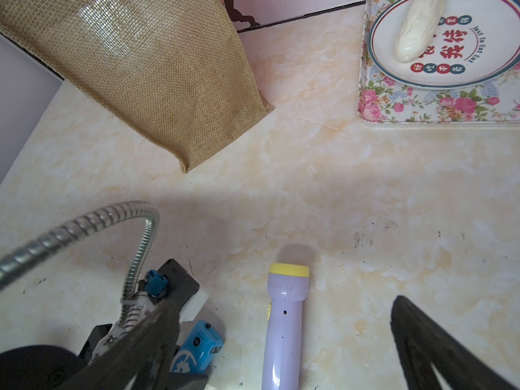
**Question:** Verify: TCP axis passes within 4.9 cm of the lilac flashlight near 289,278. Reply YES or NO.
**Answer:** NO

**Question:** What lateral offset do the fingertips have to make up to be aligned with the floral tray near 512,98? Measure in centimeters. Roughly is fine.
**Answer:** right 29 cm

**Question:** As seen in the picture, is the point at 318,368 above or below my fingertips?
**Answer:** below

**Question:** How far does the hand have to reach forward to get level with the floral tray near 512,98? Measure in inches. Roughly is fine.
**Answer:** 9 in

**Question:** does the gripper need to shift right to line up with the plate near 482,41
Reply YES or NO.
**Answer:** YES

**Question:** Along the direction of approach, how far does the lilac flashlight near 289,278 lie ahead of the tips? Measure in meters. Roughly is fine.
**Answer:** 0.10 m

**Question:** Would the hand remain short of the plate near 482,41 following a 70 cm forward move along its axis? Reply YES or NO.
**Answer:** NO

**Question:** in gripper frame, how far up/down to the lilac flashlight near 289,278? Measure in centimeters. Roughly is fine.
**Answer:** down 9 cm

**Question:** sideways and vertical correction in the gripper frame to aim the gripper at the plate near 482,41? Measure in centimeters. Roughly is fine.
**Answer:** right 28 cm and up 12 cm

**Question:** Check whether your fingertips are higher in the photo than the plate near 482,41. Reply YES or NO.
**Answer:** NO

